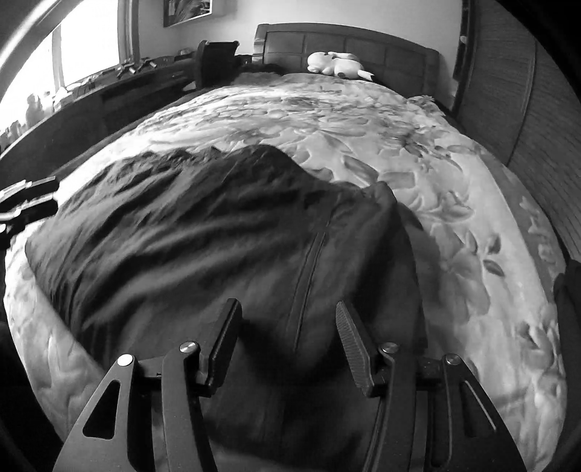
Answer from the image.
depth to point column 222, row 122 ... 61.7 cm
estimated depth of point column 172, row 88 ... 122.6 cm
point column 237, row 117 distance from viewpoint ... 64.9 cm
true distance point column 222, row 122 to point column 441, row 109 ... 131.0 cm
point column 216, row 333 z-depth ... 8.6 cm
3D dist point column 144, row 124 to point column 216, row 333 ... 92.9 cm
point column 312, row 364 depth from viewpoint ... 11.2 cm
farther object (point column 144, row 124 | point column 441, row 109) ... Point column 441, row 109
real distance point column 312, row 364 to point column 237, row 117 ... 74.9 cm
